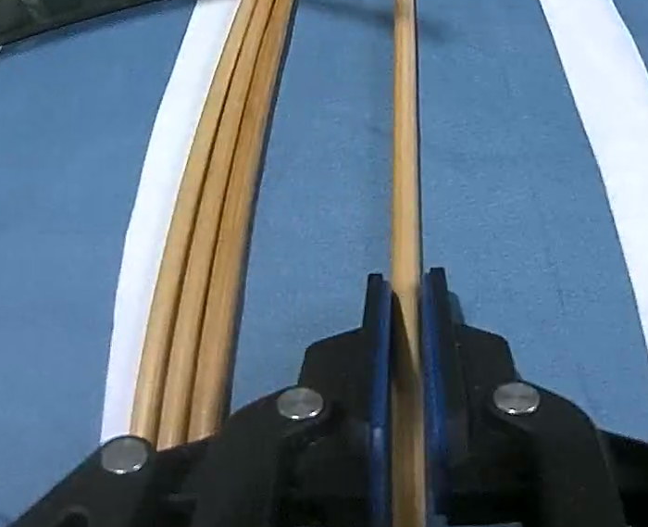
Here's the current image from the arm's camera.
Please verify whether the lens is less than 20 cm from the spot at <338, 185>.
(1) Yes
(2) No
(1) Yes
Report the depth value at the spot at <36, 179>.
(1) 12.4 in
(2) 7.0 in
(2) 7.0 in
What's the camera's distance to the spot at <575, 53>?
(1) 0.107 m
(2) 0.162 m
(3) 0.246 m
(2) 0.162 m
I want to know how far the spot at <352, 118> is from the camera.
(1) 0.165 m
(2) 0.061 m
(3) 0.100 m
(1) 0.165 m
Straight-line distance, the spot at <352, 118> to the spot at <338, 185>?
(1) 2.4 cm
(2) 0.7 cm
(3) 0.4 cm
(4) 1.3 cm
(1) 2.4 cm
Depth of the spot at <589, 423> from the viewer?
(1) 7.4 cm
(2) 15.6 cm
(1) 7.4 cm
